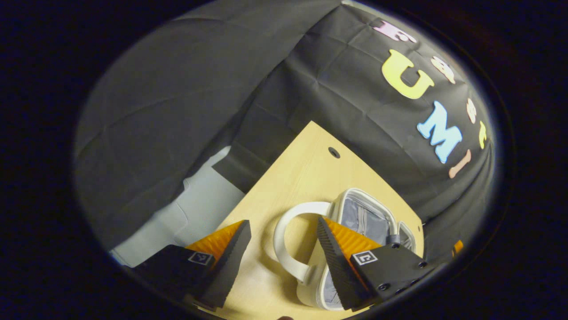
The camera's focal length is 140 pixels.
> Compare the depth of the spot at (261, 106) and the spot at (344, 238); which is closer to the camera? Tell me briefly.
The spot at (344, 238), I think.
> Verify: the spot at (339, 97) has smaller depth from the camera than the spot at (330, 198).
No
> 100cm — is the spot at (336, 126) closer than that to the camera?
Yes
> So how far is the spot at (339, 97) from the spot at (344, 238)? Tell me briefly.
Estimated: 85.8cm.
